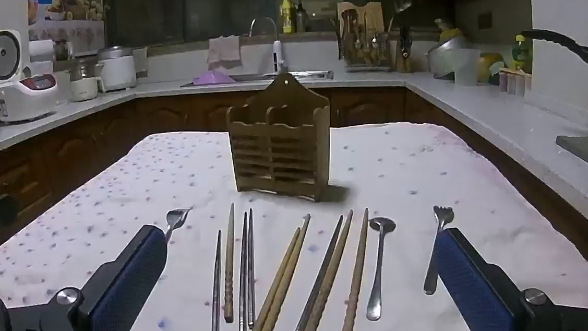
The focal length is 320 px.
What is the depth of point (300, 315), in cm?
25.7
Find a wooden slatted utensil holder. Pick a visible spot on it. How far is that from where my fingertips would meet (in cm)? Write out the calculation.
Where the fingertips would meet: at (300, 224), depth ≈ 12.9 cm
Wooden slatted utensil holder: at (278, 133), depth ≈ 46.4 cm
Ahead = object depth - fingertip depth = 46.4 - 12.9 = 33.5 cm
Right of the fingertips ≈ -2.9 cm
Down from the fingertips ≈ -3.9 cm
Total distance = sqrt(ahead^2 + right^2 + down^2) = sqrt(33.5^2 + (-2.9)^2 + (-3.9)^2) = 33.9 cm
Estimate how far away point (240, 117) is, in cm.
51.3
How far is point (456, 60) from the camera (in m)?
1.253
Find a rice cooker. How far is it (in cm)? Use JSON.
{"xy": [116, 63], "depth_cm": 171.0}
